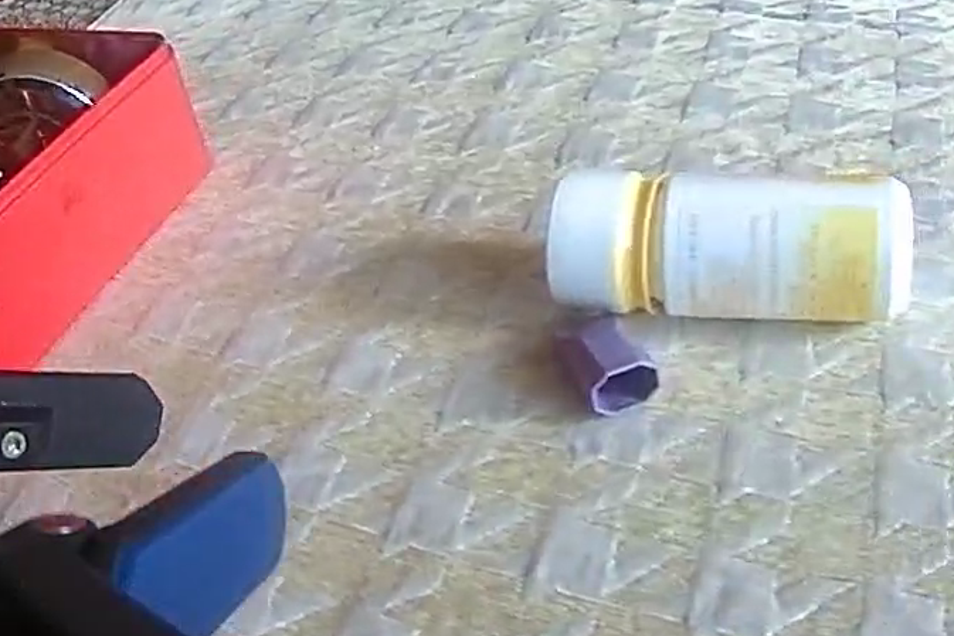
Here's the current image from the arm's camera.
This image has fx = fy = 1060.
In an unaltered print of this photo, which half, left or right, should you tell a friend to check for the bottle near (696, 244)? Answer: Right
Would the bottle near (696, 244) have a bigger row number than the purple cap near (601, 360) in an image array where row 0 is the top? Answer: No
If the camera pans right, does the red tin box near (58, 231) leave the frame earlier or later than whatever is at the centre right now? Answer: Earlier
